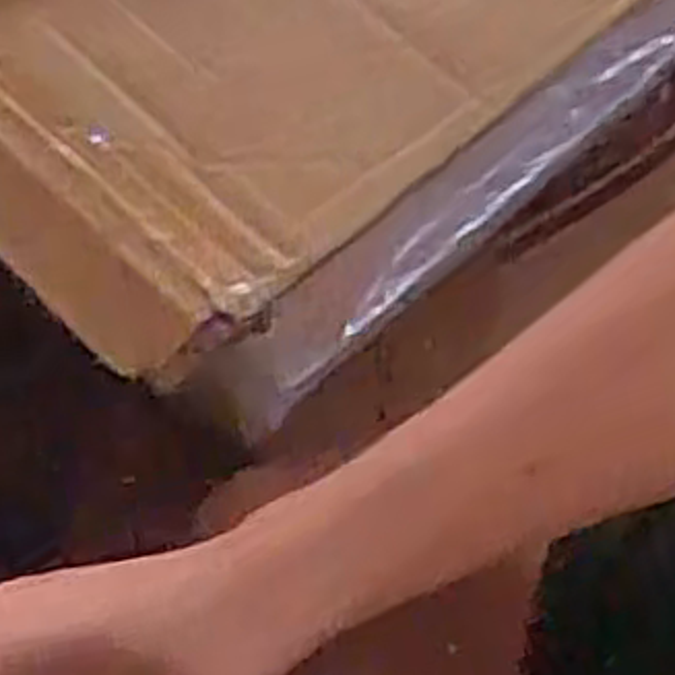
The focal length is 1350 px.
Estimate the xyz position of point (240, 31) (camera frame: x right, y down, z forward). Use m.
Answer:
(-0.046, -0.144, 0.654)

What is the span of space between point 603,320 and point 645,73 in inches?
10.98

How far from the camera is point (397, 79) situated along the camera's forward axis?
63.8 centimetres

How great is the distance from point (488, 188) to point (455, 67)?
6.7 cm

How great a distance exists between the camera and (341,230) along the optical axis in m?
0.59

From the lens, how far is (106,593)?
39.5 centimetres

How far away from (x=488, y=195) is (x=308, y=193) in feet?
0.27

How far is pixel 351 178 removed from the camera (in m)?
0.60

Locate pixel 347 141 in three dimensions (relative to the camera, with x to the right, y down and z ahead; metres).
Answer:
(0.005, -0.087, 0.616)

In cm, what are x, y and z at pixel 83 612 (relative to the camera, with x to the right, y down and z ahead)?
(-7.4, 8.0, 38.9)

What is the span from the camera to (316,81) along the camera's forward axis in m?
0.64

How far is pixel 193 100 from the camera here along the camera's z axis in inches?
24.88

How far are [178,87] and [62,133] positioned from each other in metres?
0.06

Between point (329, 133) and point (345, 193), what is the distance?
37 mm

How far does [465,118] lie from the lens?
2.031 ft

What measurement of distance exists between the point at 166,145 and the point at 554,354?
0.27 m

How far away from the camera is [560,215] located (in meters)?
0.69

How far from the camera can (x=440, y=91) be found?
63.3 centimetres
